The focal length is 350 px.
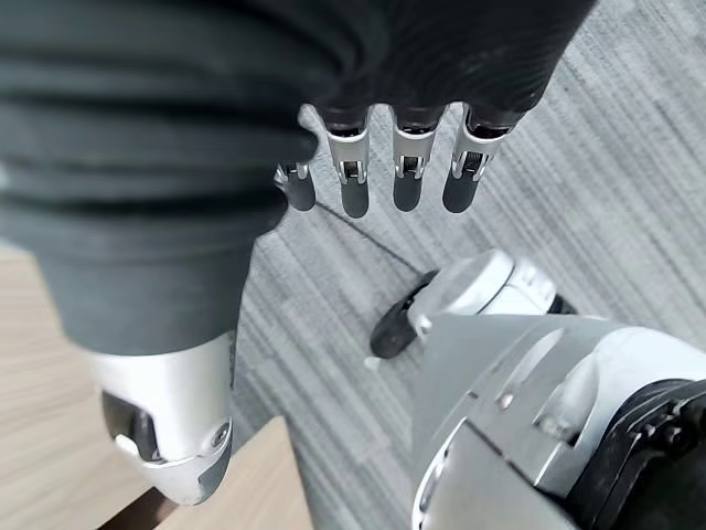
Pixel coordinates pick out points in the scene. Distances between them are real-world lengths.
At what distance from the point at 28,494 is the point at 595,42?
91.8 cm

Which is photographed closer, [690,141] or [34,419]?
[34,419]

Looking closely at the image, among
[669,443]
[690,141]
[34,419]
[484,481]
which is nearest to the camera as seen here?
[669,443]

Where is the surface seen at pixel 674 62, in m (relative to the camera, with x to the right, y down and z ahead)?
(0.533, -0.341, 0.528)

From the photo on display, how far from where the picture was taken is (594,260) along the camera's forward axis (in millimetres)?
558

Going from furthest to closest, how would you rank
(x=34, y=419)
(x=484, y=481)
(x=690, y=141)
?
(x=690, y=141), (x=34, y=419), (x=484, y=481)

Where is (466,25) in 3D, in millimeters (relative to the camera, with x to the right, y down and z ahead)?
(24, -47, 64)

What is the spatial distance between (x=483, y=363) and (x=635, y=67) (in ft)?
2.099

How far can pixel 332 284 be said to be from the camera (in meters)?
0.614

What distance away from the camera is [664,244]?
1.792 feet

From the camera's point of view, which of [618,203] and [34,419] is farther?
[618,203]

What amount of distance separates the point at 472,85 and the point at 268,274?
0.567 meters

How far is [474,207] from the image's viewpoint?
572mm

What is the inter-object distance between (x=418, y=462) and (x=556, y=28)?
19.5 centimetres

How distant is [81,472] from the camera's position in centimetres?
36.2

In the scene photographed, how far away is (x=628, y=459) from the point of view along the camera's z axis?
0.104m

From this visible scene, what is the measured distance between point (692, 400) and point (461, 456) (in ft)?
0.296

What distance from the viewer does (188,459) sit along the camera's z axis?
7.8cm

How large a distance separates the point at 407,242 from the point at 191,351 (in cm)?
55.2

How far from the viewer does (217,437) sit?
82mm

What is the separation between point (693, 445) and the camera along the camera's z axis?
0.093 meters

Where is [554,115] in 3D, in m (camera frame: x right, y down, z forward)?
(0.347, -0.260, 0.550)

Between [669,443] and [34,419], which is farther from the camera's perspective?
[34,419]
